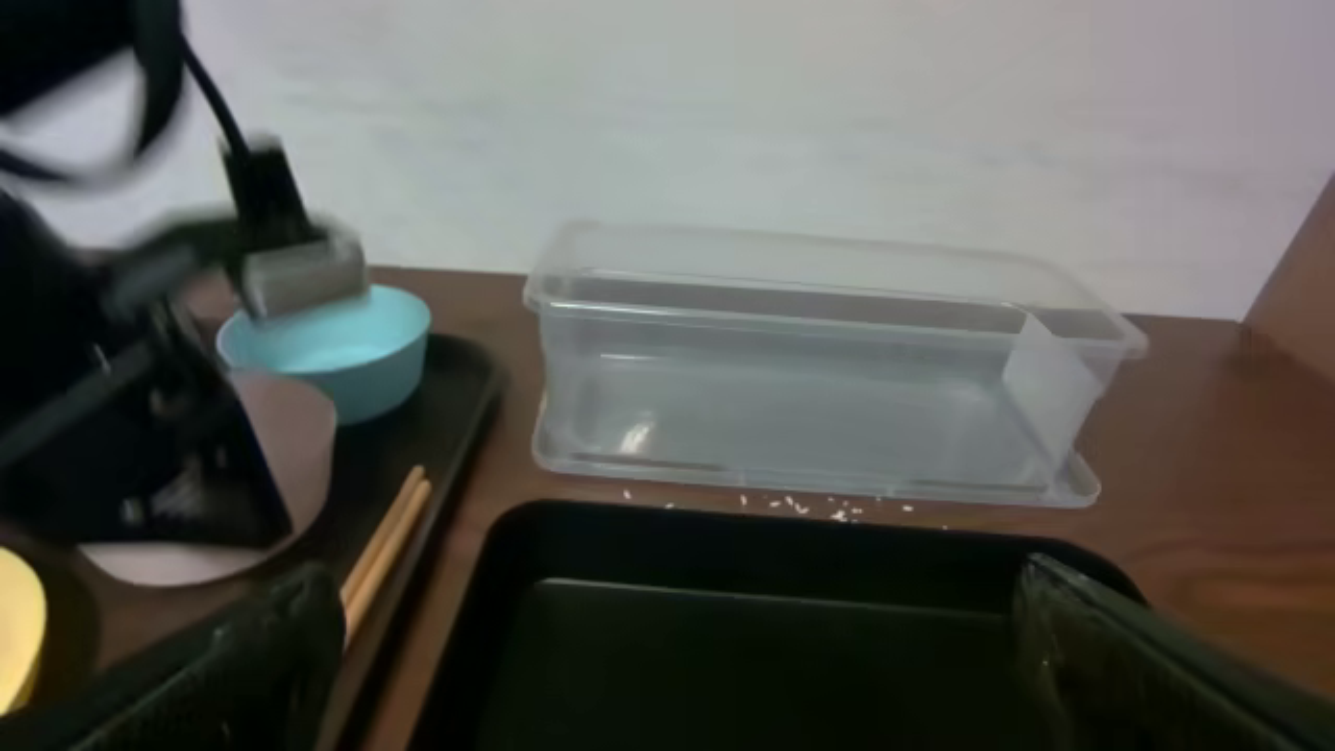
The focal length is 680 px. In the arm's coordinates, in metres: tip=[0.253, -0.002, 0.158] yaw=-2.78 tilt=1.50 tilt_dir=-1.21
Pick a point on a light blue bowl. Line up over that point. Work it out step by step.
Light blue bowl: pixel (349, 345)
Where the gripper would land: below the image
Offset right in the image ≈ -0.209 m
Offset up in the image ≈ 0.339 m
Image right, in the arm's axes = (cos(yaw), sin(yaw)) = (cos(-2.78), sin(-2.78)) = (-0.935, -0.354)
Image up, in the arm's axes = (-sin(yaw), cos(yaw)) = (0.354, -0.935)
Move = offset right × image right + offset up × image up = -0.209 × (-0.935, -0.354) + 0.339 × (0.354, -0.935) = (0.315, -0.243) m
New position = tip + move = (0.253, -0.002) + (0.315, -0.243) = (0.568, -0.245) m
Length of the move = √(0.315² + (-0.243)²) = 0.398 m
Lined up already (within 0.02 m)? 0.398 ≥ 0.02, so no
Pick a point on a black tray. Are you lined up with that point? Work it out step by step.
Black tray: pixel (670, 628)
Where the gripper would land: below the image
Offset right in the image ≈ 0.009 m
Offset up in the image ≈ 0.138 m
Image right, in the arm's axes = (cos(yaw), sin(yaw)) = (cos(-2.78), sin(-2.78)) = (-0.935, -0.354)
Image up, in the arm's axes = (-sin(yaw), cos(yaw)) = (0.354, -0.935)
Move = offset right × image right + offset up × image up = 0.009 × (-0.935, -0.354) + 0.138 × (0.354, -0.935) = (0.040, -0.132) m
New position = tip + move = (0.253, -0.002) + (0.040, -0.132) = (0.293, -0.134) m
Length of the move = √(0.040² + (-0.132)²) = 0.138 m
Lined up (within 0.02 m)? 0.138 ≥ 0.02, so no
